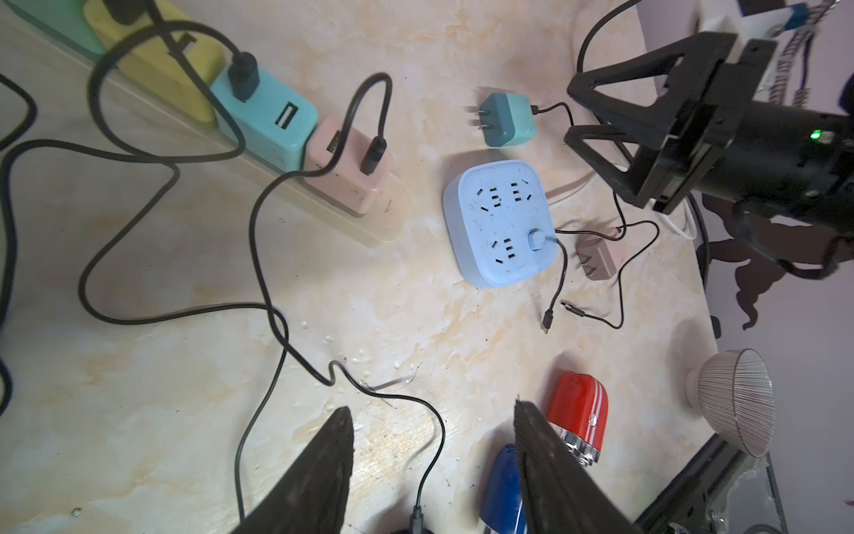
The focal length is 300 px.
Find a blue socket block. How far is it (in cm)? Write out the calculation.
Location: (501, 222)
Endpoints: (482, 164), (516, 282)
Size in pixels = sqrt((516 - 482)**2 + (282 - 164)**2) = 123 px
Physical size ~ 9.7 cm
Depth = focal length * physical size / size in pixels = 300 * 9.7 / 123 = 23.7 cm
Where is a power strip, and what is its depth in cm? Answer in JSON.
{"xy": [364, 227], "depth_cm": 19.9}
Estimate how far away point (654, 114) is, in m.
0.187
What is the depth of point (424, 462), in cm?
22.8
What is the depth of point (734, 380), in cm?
33.9
